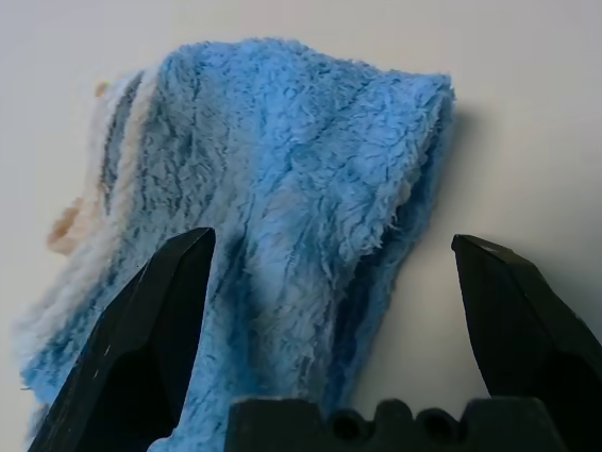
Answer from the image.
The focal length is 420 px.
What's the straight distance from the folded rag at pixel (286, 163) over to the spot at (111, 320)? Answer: approx. 7.0 cm
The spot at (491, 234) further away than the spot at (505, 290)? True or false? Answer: true
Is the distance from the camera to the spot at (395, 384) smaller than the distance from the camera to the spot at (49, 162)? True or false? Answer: true
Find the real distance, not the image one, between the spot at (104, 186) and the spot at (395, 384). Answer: approx. 11.8 cm
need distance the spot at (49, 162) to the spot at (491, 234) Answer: approx. 21.2 cm
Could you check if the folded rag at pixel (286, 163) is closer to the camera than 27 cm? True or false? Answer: true
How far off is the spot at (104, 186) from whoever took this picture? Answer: approx. 14.4 cm
